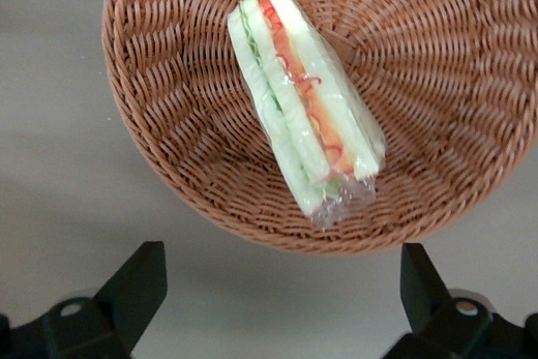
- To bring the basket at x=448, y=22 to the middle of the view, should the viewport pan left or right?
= right
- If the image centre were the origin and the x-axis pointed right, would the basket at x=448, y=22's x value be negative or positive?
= positive
